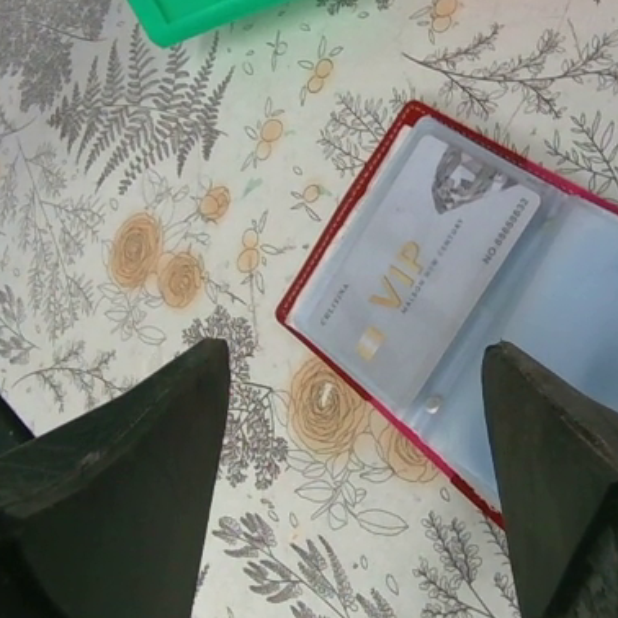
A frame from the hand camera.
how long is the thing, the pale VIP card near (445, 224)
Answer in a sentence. Based on the photo, the length of the pale VIP card near (445, 224) is estimated at 8.9 centimeters.
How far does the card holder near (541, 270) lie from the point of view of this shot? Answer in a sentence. The range from the camera to the card holder near (541, 270) is 22.4 centimeters.
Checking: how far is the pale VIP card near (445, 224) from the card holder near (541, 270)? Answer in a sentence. The pale VIP card near (445, 224) and the card holder near (541, 270) sit about 4.0 centimeters from each other.
